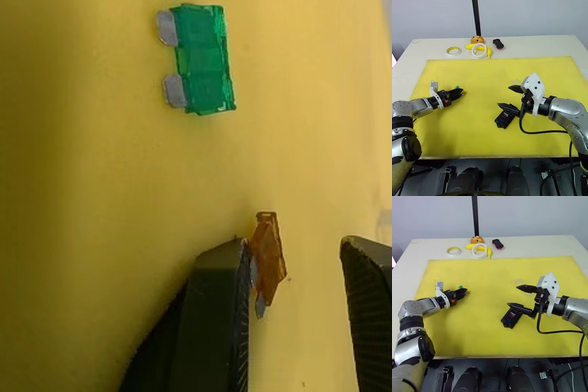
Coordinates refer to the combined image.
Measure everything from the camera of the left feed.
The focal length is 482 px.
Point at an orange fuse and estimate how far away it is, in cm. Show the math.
Pixel: (268, 258)
Edges: (263, 211), (272, 302)
Size in pixels = √((272 − 263)² + (302 − 211)²) = 91 px
Actual size ≈ 2.1 cm
Distance from the camera = focal length × actual size / size in pixels = 482 × 2.1 / 91 = 11.1 cm
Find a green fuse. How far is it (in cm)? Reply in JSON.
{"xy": [196, 58], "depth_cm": 9.1}
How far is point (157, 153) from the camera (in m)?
0.085
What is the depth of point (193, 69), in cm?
9.1
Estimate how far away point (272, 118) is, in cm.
13.1
